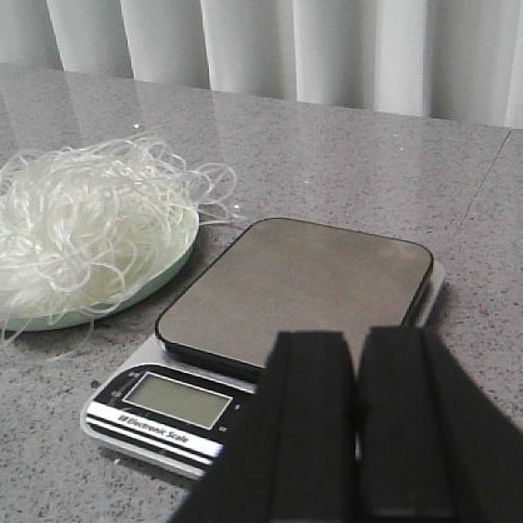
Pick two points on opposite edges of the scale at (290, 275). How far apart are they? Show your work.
Actual span: about 21.5 cm
Edges: (96, 439), (392, 237)
Span in pixels = sqrt((392 - 96)^2 + (439 - 237)^2) = 358 px
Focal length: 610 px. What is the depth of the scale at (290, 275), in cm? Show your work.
Depth = focal length * actual span / span in pixels = 610 * 21.5 / 358 = 36.6 cm
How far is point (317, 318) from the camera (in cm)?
35.6
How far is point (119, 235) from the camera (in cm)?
41.0
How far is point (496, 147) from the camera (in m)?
0.639
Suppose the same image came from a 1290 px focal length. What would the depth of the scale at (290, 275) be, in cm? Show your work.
Depth = focal length * actual span / span in pixels = 1290 * 21.5 / 358 = 77.5 cm
